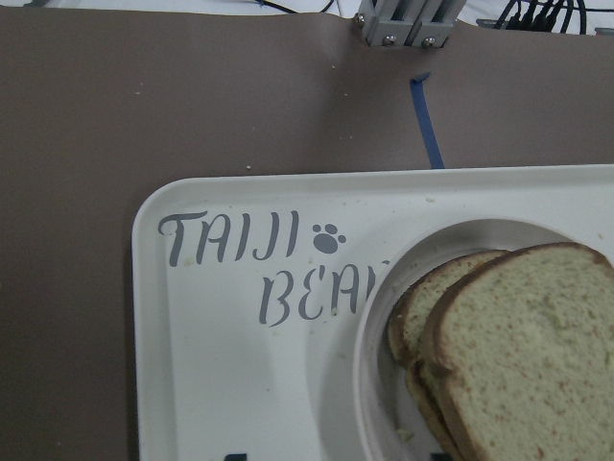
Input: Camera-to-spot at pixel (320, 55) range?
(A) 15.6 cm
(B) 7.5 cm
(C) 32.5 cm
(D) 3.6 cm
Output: C
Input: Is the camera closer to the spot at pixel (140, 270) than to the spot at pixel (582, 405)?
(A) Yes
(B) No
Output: B
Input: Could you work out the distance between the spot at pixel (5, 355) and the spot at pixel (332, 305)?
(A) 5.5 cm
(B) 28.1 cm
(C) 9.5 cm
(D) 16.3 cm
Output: D
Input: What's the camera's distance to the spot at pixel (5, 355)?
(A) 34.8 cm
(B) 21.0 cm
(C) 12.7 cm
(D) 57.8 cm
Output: B
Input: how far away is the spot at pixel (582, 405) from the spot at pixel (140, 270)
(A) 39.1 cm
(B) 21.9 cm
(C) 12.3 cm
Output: B
